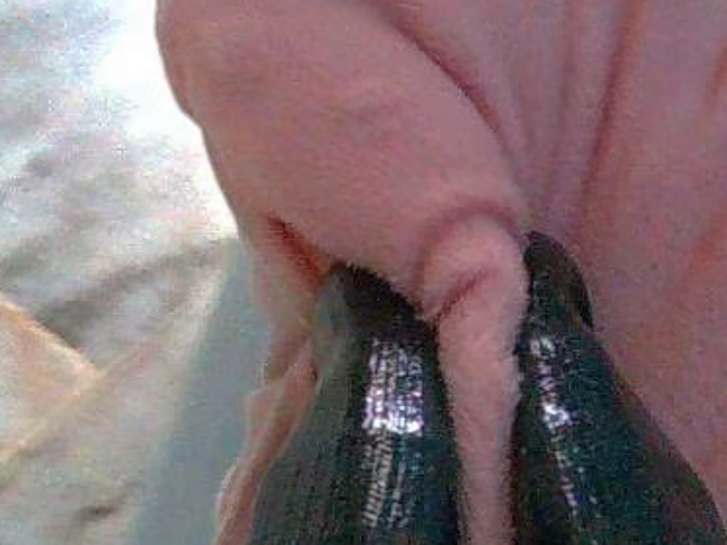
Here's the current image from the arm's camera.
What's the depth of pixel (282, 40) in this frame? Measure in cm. around 8.5 centimeters
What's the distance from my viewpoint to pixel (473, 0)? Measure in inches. around 3.6 inches
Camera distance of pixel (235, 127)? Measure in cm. around 8.8 centimeters
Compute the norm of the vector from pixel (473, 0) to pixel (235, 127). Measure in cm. around 3.1 centimeters
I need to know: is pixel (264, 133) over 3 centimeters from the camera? yep
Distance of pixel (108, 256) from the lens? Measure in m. around 0.567 meters
